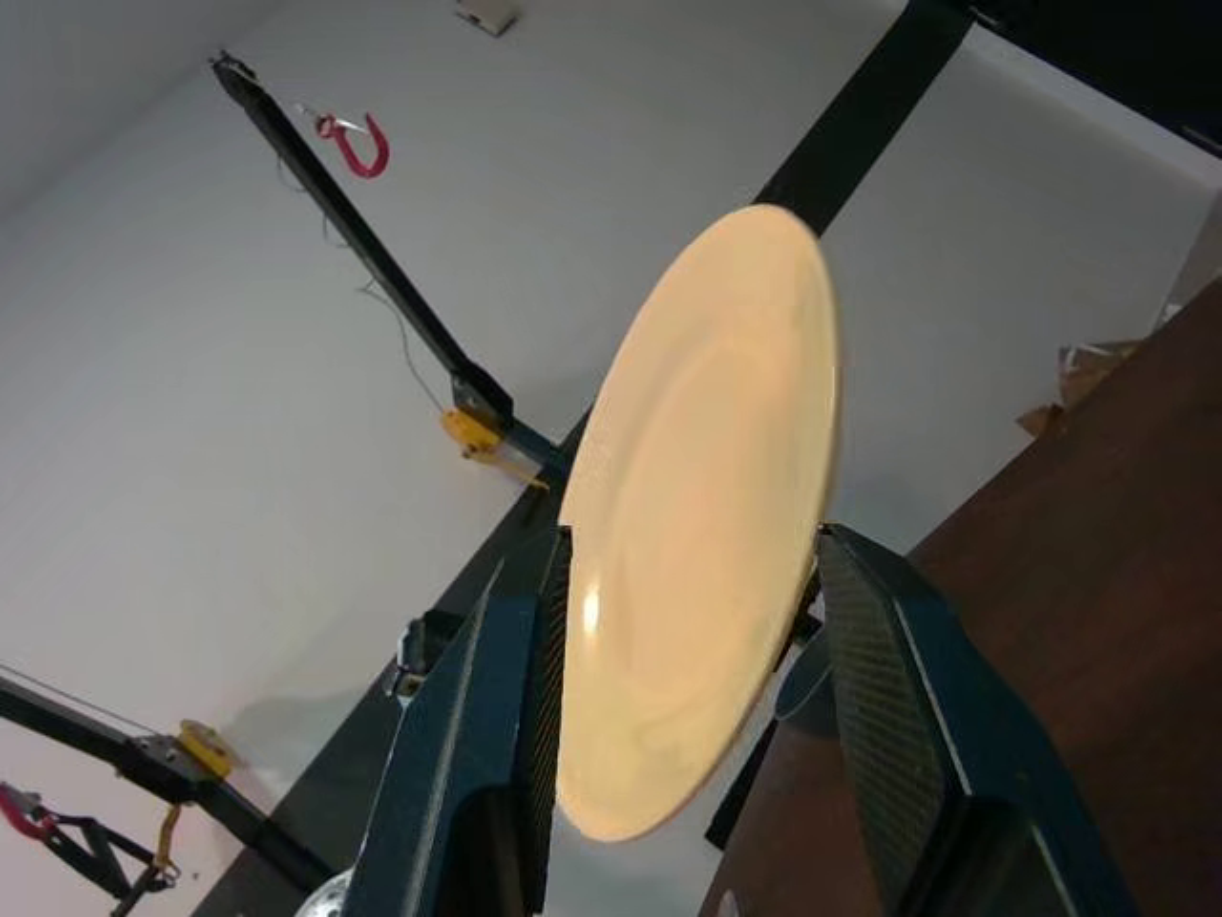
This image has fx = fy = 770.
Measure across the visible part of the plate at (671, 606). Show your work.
Actual size ≈ 17.8 cm
Edges: (624, 839), (754, 207)
Apparent size = √((754 - 624)² + (839 - 207)²) = 645 px
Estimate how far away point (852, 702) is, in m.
0.09
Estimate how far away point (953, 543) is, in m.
0.66
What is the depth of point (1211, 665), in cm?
29.5
